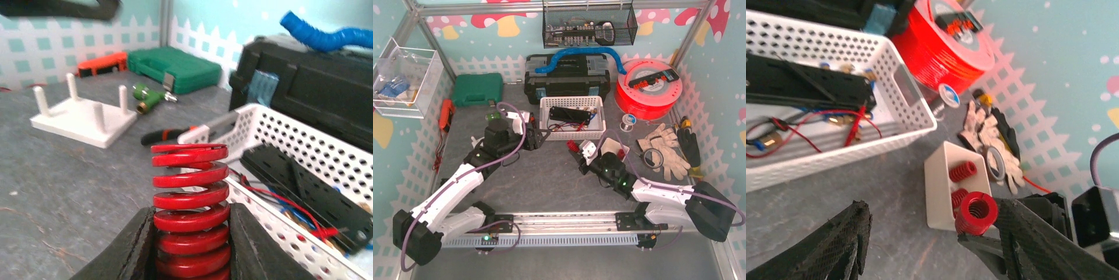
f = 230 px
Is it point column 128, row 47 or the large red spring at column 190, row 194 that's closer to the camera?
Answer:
The large red spring at column 190, row 194 is nearer the lens.
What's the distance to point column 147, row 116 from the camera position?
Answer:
Looks like 49cm.
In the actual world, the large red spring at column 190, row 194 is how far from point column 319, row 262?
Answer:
It's about 19cm.
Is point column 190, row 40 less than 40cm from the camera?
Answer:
no
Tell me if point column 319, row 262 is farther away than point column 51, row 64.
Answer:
no
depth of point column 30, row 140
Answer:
Close to 38cm.
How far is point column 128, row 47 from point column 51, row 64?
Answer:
Just about 24cm.
